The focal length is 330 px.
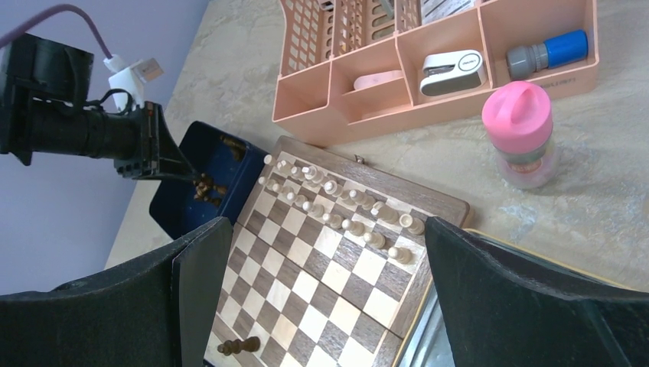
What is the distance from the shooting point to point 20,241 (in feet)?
2.05

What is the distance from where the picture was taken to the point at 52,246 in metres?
0.66

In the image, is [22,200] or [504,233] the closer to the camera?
[504,233]

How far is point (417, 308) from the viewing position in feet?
1.02

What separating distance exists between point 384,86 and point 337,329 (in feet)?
0.89

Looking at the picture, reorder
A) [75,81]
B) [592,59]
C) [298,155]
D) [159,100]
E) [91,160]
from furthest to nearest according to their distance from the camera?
[159,100] → [91,160] → [298,155] → [75,81] → [592,59]

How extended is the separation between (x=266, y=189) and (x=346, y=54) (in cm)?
20.9

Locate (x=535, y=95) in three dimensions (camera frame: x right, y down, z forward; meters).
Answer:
(0.132, -0.061, 0.213)

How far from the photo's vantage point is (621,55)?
11.90 inches

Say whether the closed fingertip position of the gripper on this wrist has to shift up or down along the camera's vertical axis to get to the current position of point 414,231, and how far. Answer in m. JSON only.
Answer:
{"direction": "down", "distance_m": 0.027}

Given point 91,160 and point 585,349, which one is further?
point 91,160

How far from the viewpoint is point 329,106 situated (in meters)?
0.37

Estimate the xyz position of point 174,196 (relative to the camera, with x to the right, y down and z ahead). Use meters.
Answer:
(-0.282, 0.014, 0.598)

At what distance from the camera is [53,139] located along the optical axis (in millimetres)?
354

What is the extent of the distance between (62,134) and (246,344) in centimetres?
31.2

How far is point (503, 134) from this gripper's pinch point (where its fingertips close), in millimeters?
148

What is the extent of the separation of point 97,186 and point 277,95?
1.754 feet

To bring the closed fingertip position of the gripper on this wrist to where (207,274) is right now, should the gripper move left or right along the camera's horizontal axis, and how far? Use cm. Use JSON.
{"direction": "left", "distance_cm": 4.3}

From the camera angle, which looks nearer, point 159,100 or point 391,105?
point 391,105

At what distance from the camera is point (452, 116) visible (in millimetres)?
367

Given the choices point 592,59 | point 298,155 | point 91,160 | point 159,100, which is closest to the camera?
point 592,59

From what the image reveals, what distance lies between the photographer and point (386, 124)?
39.3 cm

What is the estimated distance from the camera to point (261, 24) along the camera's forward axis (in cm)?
65.6

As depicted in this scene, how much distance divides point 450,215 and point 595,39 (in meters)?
0.19

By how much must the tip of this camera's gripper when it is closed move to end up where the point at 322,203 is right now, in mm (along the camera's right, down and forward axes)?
(-8, 3, 260)

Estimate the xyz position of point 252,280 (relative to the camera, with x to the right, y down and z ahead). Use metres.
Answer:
(-0.103, 0.120, 0.434)

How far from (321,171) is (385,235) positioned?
4.85 inches
